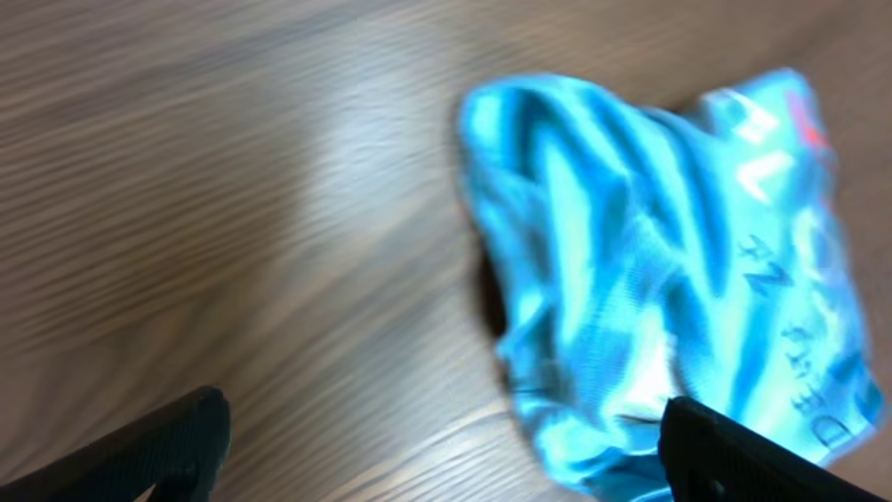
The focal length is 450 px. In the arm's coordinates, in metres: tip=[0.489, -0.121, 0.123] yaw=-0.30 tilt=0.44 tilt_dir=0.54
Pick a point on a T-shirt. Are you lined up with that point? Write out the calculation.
T-shirt: at (669, 265)
Where the gripper would land: (364, 286)
Gap right in the image ≈ 0.122 m
Gap up in the image ≈ 0.016 m
Image right, in the arm's axes = (cos(yaw), sin(yaw)) = (cos(-0.30), sin(-0.30)) = (0.955, -0.296)
Image up, in the arm's axes = (-sin(yaw), cos(yaw)) = (0.296, 0.955)
Move = gap right * image right + gap up * image up = 0.122 * (0.955, -0.296) + 0.016 * (0.296, 0.955) = (0.121, -0.021) m
Goal = tip + move = (0.489, -0.121) + (0.121, -0.021) = (0.610, -0.142) m
Distance to move = sqrt(0.121^2 + (-0.021)^2) = 0.123 m
Lined up (within 0.02 m)? 0.123 >= 0.02, so no
